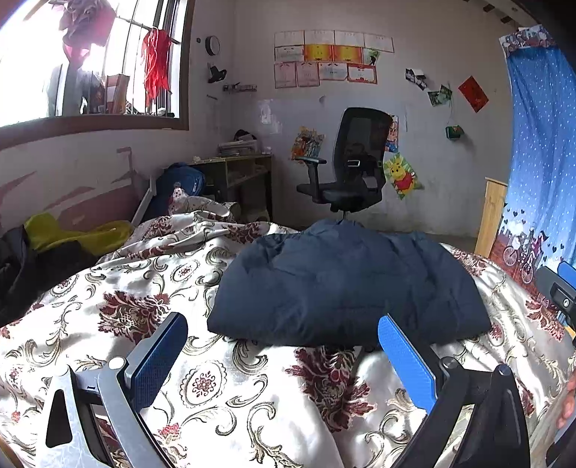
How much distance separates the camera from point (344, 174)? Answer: Roughly 4.1 feet.
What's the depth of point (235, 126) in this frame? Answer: Estimated at 7.3 feet.
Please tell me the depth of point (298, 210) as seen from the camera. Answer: 7.8 feet from the camera.
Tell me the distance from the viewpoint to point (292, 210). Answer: That's 7.8 feet.
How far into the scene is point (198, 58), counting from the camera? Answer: About 4.6 feet from the camera.
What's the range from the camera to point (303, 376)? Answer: It's roughly 0.7 feet from the lens.
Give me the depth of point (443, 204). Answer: Estimated at 6.7 feet.
